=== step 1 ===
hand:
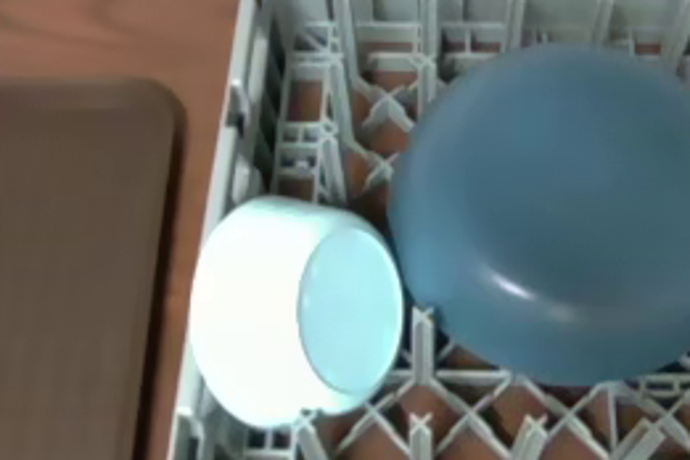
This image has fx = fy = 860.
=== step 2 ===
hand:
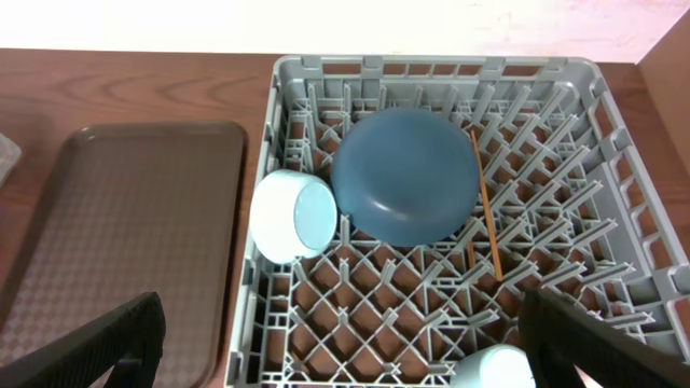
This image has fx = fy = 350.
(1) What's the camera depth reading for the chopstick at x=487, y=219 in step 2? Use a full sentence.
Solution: Along the camera's viewing axis, the chopstick at x=487, y=219 in step 2 is 48.6cm out.
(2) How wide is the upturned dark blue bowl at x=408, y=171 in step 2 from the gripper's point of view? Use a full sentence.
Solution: The true width of the upturned dark blue bowl at x=408, y=171 in step 2 is 18.6cm.
